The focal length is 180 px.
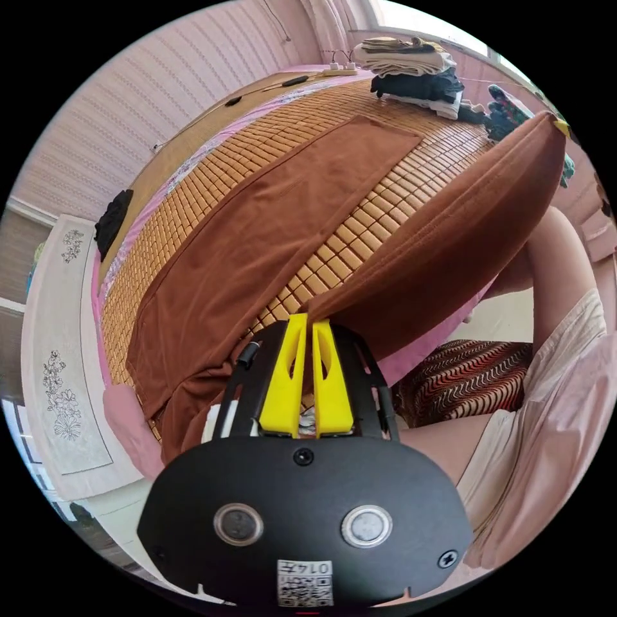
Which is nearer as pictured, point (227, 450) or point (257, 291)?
point (227, 450)

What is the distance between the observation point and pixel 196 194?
0.450 metres

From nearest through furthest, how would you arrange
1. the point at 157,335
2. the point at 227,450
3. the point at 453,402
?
1. the point at 227,450
2. the point at 453,402
3. the point at 157,335

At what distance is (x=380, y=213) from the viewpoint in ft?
0.960

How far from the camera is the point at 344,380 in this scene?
3.01 inches

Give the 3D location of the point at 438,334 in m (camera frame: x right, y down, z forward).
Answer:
(0.220, 0.034, 0.260)

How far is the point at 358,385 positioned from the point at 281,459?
0.145 ft

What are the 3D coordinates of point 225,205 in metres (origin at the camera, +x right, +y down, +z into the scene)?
(-0.208, -0.270, 0.373)

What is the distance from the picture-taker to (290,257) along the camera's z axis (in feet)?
1.049

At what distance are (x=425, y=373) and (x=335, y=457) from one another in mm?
547

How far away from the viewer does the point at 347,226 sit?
1.008 feet

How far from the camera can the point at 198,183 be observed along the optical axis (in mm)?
461

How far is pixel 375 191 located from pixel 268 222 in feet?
0.756

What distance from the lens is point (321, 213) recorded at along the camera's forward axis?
12.63 inches

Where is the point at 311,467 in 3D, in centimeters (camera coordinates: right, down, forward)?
(0.1, 4.6, 4.3)

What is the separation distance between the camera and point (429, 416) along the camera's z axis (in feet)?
1.068

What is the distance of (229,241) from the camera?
0.363 metres

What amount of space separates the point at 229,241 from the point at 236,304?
0.156 meters

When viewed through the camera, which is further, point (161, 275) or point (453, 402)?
point (161, 275)

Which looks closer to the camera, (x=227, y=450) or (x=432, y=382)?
(x=227, y=450)

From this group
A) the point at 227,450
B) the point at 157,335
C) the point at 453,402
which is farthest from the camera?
the point at 157,335

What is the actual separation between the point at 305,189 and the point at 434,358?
619 millimetres
